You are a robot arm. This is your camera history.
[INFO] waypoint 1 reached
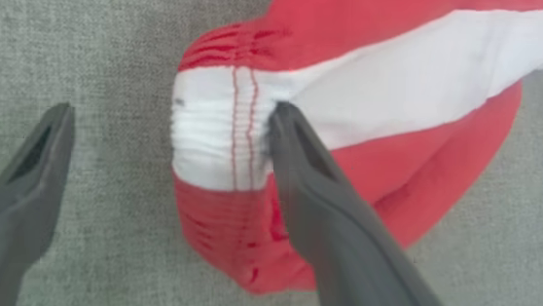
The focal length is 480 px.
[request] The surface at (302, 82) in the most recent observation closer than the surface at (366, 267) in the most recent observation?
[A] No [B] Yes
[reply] [A] No
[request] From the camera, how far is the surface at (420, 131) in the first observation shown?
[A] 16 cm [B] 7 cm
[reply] [A] 16 cm
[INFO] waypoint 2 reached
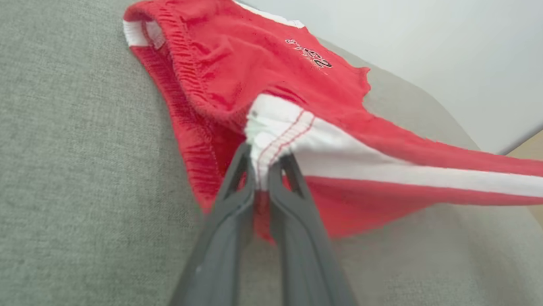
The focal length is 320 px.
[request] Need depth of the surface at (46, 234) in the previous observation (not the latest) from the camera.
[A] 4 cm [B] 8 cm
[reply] [B] 8 cm
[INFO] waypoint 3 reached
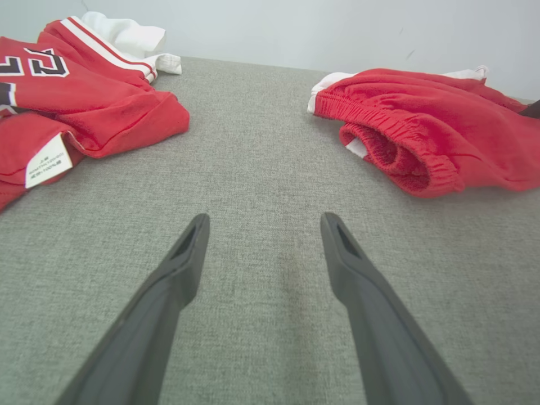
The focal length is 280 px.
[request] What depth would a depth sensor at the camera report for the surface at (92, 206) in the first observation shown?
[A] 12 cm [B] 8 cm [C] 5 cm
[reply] [A] 12 cm
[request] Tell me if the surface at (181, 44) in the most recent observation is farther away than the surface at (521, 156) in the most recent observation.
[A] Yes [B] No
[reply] [A] Yes
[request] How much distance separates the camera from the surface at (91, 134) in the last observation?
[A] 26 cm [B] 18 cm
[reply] [B] 18 cm
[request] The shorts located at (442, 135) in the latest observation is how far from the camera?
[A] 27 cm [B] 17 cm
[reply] [B] 17 cm
